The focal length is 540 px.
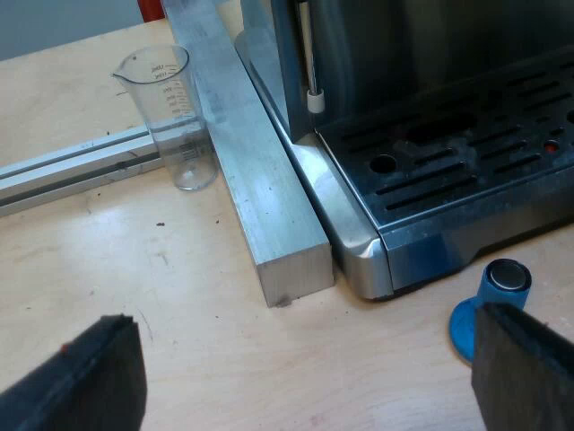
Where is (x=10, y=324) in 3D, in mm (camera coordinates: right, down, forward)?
(-208, 70, 402)

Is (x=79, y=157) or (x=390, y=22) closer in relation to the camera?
(x=390, y=22)

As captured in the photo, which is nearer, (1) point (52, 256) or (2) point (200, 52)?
(1) point (52, 256)

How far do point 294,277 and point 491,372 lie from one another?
0.260 m

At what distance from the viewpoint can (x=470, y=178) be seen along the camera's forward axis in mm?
367

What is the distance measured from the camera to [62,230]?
0.460m

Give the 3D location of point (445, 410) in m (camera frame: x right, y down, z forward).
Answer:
(0.089, 0.107, 0.322)

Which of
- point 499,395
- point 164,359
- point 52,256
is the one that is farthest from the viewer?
point 52,256

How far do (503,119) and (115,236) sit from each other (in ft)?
1.035

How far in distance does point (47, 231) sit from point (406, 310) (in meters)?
0.302

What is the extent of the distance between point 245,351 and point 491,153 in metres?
0.217

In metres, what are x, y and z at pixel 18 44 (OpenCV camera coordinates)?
(-0.382, -0.256, 0.759)

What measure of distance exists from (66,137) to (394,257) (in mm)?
364

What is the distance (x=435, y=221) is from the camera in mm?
349

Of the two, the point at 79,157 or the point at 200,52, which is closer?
the point at 79,157

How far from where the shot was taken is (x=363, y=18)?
0.368 meters

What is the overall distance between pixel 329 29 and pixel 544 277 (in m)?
0.222

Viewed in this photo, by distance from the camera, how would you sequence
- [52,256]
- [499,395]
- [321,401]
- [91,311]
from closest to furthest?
[499,395], [321,401], [91,311], [52,256]

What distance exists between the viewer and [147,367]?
36.5 centimetres

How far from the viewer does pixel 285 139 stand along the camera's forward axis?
425 mm

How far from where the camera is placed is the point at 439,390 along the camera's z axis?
331 mm

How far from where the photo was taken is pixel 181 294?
0.402m

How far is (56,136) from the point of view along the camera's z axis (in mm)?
544
